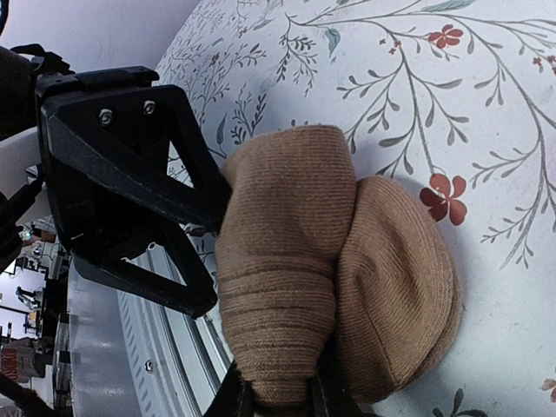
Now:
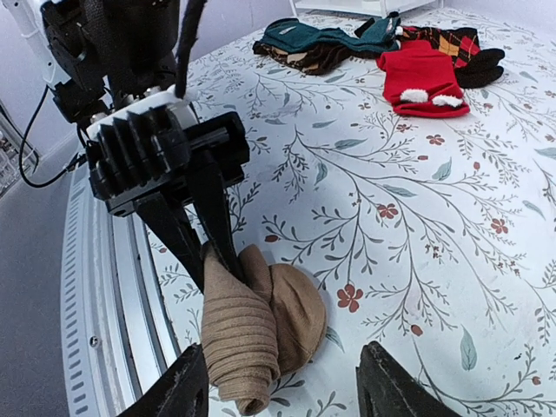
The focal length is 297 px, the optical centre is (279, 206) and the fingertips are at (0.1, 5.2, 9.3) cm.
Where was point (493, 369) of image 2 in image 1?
out of view
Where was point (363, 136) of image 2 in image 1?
out of view
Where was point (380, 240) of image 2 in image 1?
[457, 80]
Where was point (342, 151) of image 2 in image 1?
[349, 3]
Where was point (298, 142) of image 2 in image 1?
[293, 25]
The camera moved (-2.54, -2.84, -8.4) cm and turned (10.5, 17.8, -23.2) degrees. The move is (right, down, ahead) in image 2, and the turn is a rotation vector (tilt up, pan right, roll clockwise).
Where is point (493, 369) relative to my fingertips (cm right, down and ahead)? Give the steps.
Match in image 1: out of view, so can't triangulate
Depth by eye ≈ 12.1 cm
Right of the camera ≈ 12.2 cm
Down from the camera ≈ 9.3 cm
Offset = (right, down, depth) − fingertips = (12.2, 9.3, 12.1) − (0.1, 5.2, 9.3) = (12.1, 4.1, 2.8) cm
Between the fingers? no
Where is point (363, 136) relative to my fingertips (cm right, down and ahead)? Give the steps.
Match in image 1: out of view, so can't triangulate
Depth by eye ≈ 27.3 cm
Right of the camera ≈ 8.1 cm
Down from the camera ≈ -6.7 cm
Offset = (right, down, depth) − fingertips = (8.1, -6.7, 27.3) − (0.1, 5.2, 9.3) = (8.0, -11.9, 18.0) cm
Between the fingers? no
